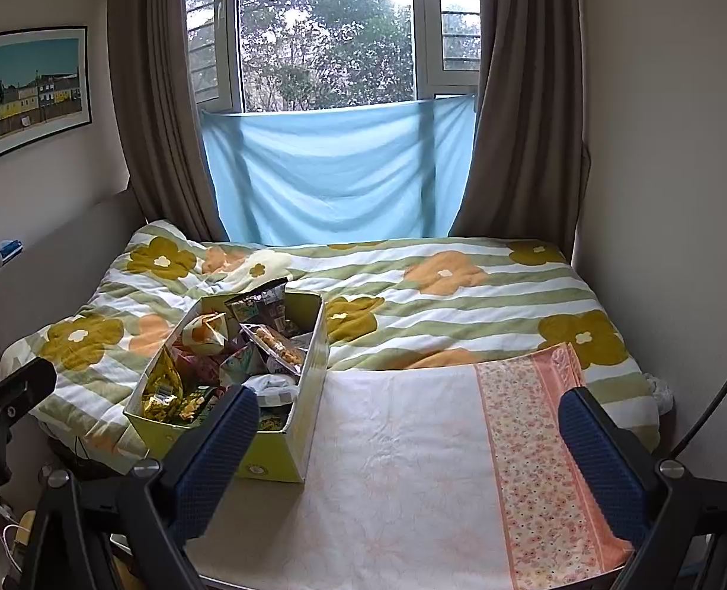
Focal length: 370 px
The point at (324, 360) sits 0.64 metres from the camera.
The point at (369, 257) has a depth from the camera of 1.40 metres.
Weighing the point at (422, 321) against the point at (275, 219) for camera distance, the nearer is the point at (422, 321).
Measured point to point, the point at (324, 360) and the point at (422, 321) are 0.47 metres apart.
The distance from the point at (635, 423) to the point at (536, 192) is 1.11 metres.
